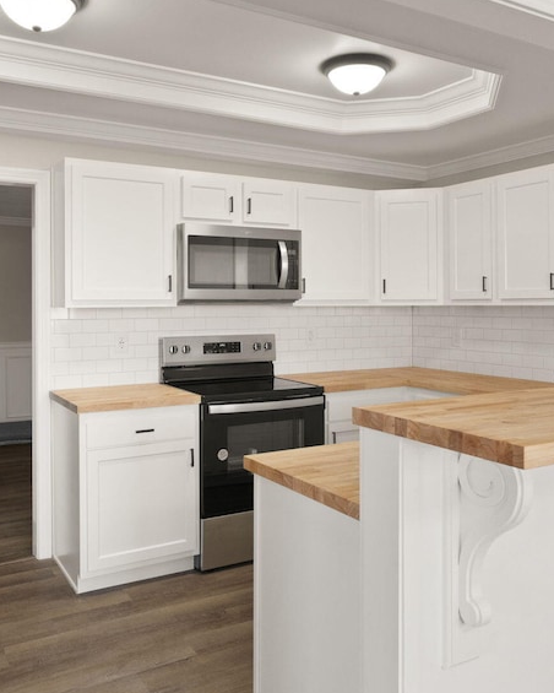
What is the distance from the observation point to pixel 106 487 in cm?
331

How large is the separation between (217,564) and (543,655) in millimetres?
2228

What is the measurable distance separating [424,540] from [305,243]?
310 cm

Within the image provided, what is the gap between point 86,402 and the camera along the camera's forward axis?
3.29 m

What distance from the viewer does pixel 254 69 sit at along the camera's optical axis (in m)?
3.20

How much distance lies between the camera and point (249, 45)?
2899 millimetres

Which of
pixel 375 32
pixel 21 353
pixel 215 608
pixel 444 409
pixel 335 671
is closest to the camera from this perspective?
pixel 444 409

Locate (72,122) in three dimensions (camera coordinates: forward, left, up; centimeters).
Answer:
(356, 110, 121)

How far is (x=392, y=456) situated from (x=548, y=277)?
282cm

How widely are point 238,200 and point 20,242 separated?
4.21 m

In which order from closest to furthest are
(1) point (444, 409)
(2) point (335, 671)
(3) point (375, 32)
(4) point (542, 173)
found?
1. (1) point (444, 409)
2. (2) point (335, 671)
3. (3) point (375, 32)
4. (4) point (542, 173)

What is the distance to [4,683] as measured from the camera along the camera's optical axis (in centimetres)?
255

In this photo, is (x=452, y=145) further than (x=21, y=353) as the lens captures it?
No

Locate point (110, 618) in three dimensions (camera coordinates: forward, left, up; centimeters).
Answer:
(308, 75, -122)

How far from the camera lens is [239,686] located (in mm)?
2564

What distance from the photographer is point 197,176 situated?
12.4ft

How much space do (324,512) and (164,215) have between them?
94.3 inches

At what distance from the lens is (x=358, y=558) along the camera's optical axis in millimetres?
1613

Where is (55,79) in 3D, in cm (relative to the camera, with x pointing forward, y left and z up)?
(300, 101, 122)

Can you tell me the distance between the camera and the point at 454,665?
1414 millimetres

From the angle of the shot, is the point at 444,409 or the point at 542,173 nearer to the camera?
the point at 444,409

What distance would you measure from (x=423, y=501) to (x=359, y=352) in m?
3.61

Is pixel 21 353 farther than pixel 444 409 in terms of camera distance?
Yes
